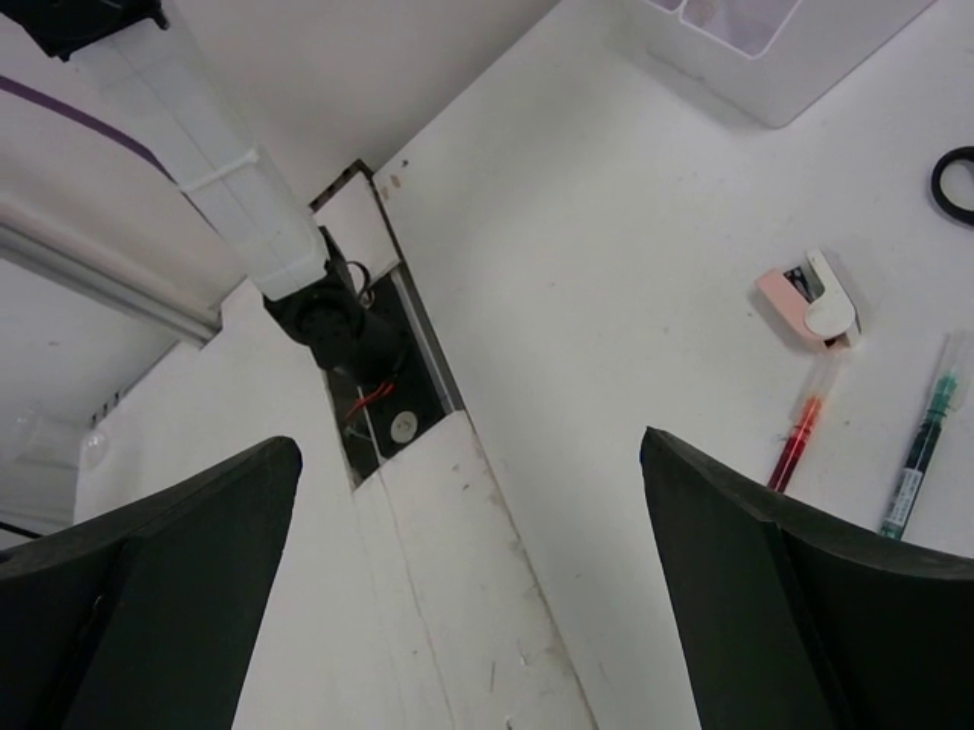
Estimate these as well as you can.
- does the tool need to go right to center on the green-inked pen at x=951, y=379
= Yes.
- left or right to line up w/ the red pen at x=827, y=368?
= right
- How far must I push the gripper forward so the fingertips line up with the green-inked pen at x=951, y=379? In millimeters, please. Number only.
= 116
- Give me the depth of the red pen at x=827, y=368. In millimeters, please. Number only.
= 355
